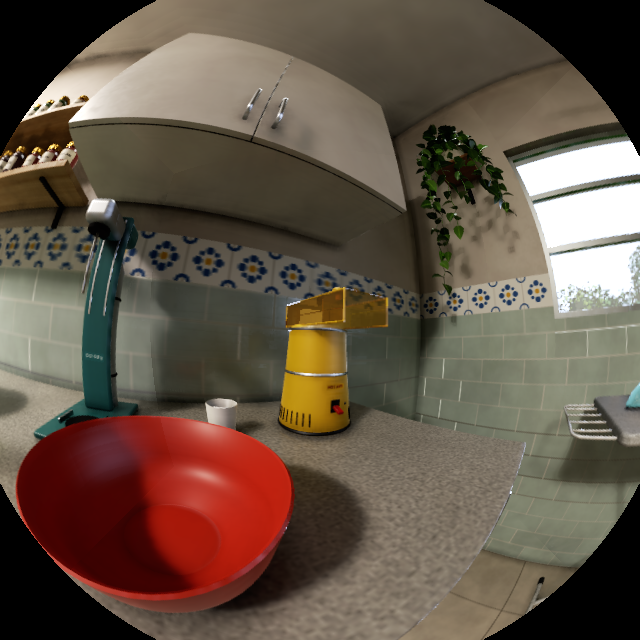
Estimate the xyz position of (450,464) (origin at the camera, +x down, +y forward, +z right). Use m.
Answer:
(0.213, 0.228, 0.193)

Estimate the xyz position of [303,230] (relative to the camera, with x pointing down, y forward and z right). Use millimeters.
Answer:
(-292, 664, -54)

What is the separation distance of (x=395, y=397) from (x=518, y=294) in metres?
0.711

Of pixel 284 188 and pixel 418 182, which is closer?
pixel 284 188

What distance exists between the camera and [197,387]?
490 millimetres

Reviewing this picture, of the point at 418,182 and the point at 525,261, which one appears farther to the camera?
the point at 418,182

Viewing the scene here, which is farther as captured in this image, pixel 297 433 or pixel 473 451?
pixel 297 433

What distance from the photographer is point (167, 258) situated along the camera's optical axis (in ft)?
1.524

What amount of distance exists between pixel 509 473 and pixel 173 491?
16.06 inches

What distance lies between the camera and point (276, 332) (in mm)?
627

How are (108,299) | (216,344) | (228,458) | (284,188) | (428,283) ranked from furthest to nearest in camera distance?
(428,283)
(216,344)
(284,188)
(108,299)
(228,458)

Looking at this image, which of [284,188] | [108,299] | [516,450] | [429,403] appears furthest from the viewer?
[429,403]

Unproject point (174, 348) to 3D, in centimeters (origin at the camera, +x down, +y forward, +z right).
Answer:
(7.3, 46.7, -37.4)

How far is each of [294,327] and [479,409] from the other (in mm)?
880

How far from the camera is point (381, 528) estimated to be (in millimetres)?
131

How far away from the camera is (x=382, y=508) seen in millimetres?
162

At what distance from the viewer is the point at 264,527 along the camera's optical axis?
107 mm

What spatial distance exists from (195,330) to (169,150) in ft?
1.448

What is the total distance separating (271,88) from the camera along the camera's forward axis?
30.5 cm

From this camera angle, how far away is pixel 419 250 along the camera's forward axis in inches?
42.12

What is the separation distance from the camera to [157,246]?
44.7cm

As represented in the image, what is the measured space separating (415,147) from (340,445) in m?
1.685

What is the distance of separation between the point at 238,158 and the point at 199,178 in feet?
0.402
